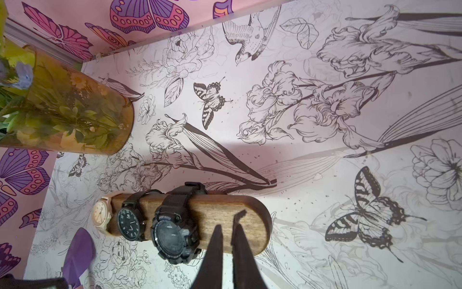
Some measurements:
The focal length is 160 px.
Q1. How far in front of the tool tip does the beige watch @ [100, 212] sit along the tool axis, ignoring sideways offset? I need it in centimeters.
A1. 9.3

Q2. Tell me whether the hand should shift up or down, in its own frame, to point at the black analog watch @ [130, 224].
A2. down

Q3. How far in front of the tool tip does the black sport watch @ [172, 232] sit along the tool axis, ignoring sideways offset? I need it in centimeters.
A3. 4.4

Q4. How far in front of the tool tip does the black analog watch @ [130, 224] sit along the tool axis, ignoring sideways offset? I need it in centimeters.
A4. 7.2

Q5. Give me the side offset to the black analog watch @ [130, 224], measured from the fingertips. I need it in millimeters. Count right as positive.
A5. -119

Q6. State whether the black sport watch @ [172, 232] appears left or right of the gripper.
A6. left

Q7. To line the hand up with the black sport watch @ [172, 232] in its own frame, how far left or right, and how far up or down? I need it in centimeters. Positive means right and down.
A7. [-5.5, 6.0]

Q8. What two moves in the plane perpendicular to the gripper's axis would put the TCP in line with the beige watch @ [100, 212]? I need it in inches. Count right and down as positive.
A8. [-6.8, 3.6]

